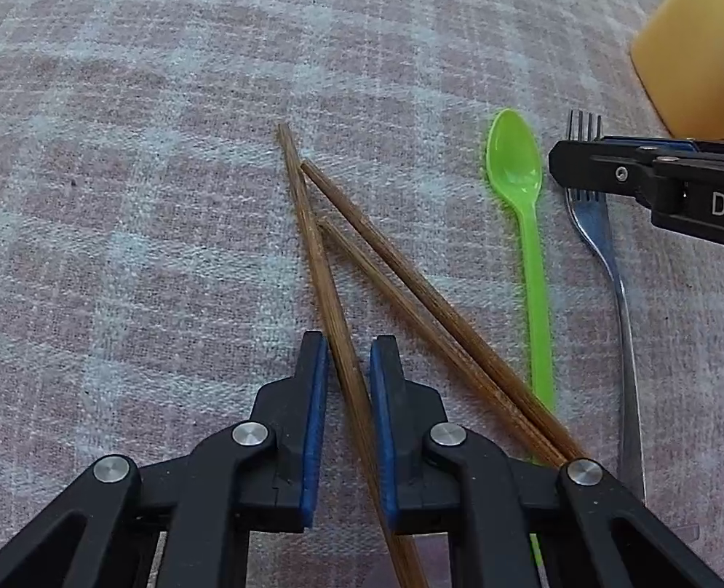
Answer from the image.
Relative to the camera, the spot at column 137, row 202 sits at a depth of 5.0 inches.
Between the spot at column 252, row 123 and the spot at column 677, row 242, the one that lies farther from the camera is the spot at column 677, row 242.
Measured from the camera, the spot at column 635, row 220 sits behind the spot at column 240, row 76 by 1.2 inches.
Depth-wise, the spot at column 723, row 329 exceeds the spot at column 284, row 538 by 2.5 inches.
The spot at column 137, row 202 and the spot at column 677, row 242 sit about 9.3 inches from each other.
